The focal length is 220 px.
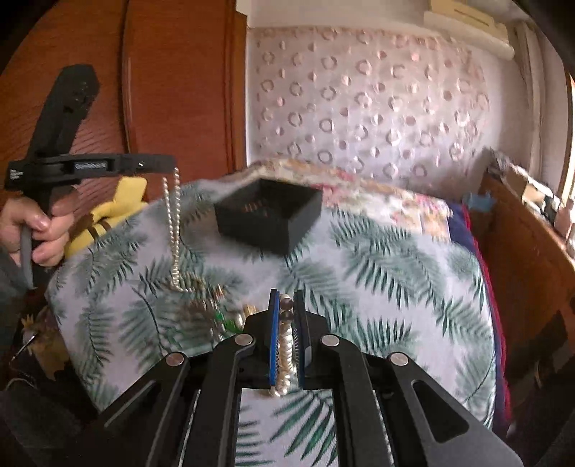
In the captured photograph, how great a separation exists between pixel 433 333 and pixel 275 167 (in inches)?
53.64

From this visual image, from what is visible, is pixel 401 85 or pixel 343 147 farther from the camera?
pixel 343 147

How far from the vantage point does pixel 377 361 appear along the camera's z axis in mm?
64

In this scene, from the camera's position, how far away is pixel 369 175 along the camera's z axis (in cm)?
196.8

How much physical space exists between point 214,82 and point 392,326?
142.3 cm

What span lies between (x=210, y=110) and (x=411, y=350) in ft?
4.605

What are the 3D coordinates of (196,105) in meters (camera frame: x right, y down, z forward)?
(-0.498, -0.760, 0.982)

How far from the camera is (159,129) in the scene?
837 mm

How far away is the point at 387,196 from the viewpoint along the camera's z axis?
1.191 meters

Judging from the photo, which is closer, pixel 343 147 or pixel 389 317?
pixel 389 317

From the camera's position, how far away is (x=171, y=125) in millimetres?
898

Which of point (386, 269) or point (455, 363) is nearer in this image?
point (455, 363)

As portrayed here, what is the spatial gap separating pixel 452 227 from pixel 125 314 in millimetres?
1313

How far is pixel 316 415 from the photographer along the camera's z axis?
14.2 centimetres

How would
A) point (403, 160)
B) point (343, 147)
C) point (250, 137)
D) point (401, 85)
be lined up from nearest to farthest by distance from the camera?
point (401, 85) < point (403, 160) < point (343, 147) < point (250, 137)

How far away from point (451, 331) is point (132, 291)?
411 millimetres

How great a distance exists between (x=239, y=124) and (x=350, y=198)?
1610mm

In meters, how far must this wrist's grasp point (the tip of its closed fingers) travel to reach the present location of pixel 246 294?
0.135

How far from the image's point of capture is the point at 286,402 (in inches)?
6.04

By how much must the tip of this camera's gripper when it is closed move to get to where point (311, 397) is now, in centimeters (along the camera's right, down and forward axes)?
(2.1, 9.8, 2.8)

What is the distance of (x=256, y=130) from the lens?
7.208ft

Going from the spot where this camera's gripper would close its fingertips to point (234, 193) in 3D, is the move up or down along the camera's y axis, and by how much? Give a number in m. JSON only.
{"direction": "up", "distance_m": 0.116}

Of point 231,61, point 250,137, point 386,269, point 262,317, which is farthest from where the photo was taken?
point 250,137

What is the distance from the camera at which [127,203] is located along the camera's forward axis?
59.2cm

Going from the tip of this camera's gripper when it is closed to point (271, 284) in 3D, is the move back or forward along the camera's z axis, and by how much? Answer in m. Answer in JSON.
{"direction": "forward", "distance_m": 0.137}

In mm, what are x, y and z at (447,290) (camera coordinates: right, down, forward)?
(226, 67, 246)

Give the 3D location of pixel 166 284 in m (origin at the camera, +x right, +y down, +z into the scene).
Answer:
(-0.159, 0.056, 0.260)
